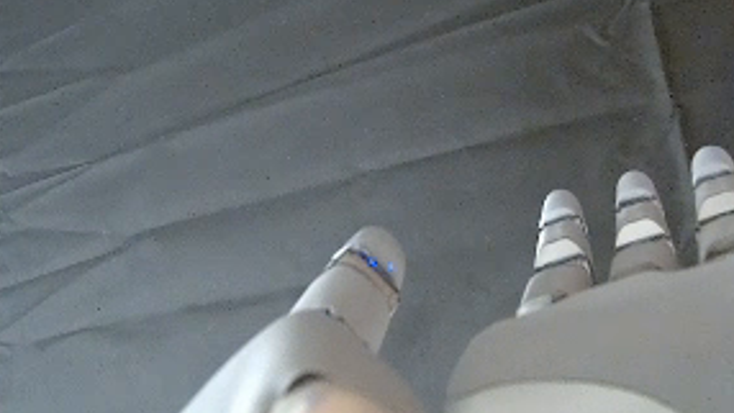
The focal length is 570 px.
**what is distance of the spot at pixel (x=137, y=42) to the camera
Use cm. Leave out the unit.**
69.8

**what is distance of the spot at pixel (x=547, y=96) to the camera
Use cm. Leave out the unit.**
47.9

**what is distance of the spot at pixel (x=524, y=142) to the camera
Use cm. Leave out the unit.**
48.8

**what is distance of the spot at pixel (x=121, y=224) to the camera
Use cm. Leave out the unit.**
68.8

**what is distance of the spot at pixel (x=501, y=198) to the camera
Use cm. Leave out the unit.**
49.7

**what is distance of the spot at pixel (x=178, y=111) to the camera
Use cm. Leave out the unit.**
66.5

